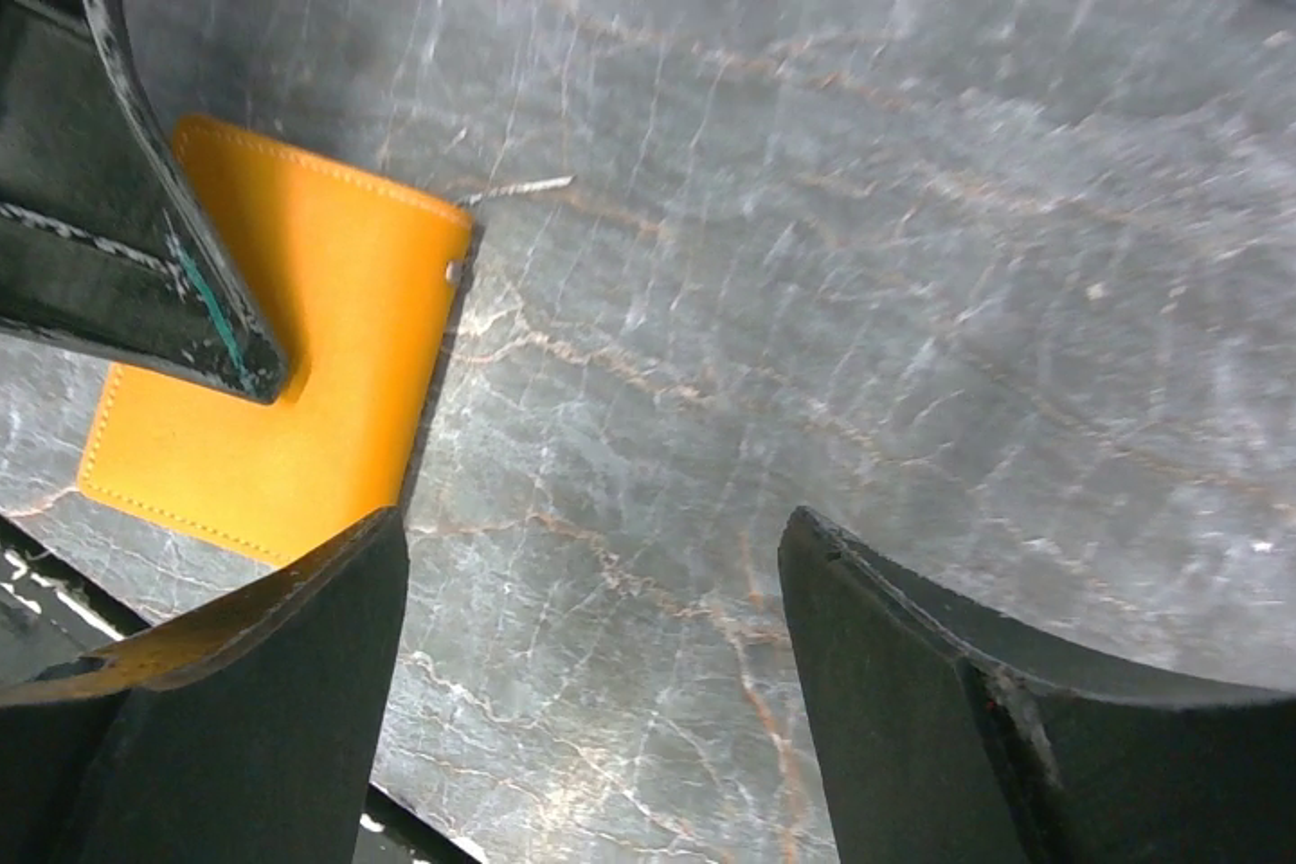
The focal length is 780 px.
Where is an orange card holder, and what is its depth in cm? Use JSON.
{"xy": [252, 476], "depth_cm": 20.4}
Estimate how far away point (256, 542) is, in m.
0.21
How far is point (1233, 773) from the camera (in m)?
0.05
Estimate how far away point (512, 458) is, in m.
0.21
